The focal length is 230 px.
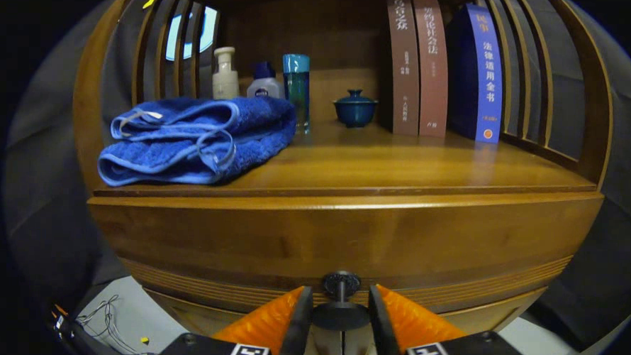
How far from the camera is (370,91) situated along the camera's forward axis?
419 mm

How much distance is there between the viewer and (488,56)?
0.684 feet

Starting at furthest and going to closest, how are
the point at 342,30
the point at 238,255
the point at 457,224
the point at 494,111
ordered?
1. the point at 342,30
2. the point at 494,111
3. the point at 238,255
4. the point at 457,224

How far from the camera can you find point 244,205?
12.8cm

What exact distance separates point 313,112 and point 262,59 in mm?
174

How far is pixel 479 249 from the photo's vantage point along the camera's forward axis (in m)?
0.116

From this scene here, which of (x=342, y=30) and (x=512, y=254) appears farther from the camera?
(x=342, y=30)

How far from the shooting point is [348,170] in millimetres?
164

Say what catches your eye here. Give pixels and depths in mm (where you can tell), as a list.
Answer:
- blue lidded cup [354,108]: 326 mm
- folded blue towel [197,139]
- countertop [392,167]: 164 mm
- drawer knob [341,284]: 125 mm

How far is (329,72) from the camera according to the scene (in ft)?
1.357

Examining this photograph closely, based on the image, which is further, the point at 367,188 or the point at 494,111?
the point at 494,111

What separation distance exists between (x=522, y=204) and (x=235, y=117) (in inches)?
8.43

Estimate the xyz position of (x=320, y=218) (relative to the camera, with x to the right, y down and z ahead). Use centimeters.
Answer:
(0.2, 2.5, 12.2)

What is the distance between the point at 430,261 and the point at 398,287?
0.031 meters

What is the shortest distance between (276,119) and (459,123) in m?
0.285

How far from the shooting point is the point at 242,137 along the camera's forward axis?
184 millimetres

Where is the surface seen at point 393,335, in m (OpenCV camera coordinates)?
(0.031, 0.075, 0.071)

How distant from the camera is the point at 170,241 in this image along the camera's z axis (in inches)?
5.45
